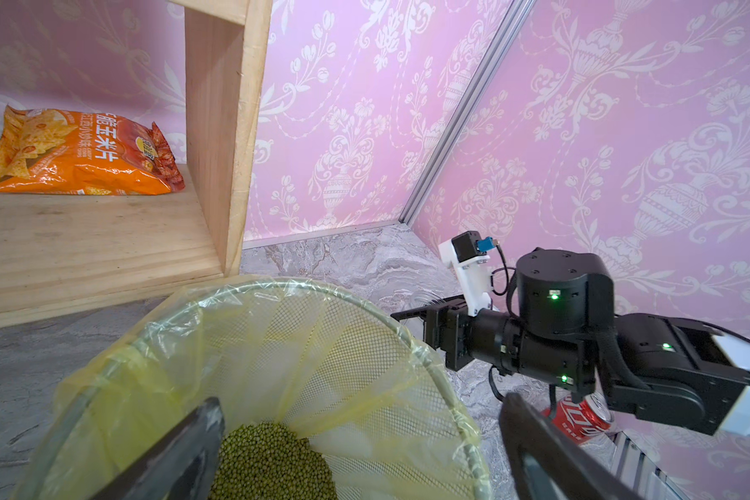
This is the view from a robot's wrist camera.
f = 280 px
<question>Left or right: where is the snack bag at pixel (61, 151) relative to the jaws?</question>
<answer>Going by the photo, left.</answer>
<question>how far till the fingertips are even with the snack bag
(Unit: centimetres)</question>
<answer>The snack bag: 21 centimetres.</answer>
<question>My hand camera: how far up or down to the snack bag from my aim, in centimetres?</question>
<answer>The snack bag is 4 centimetres up.</answer>
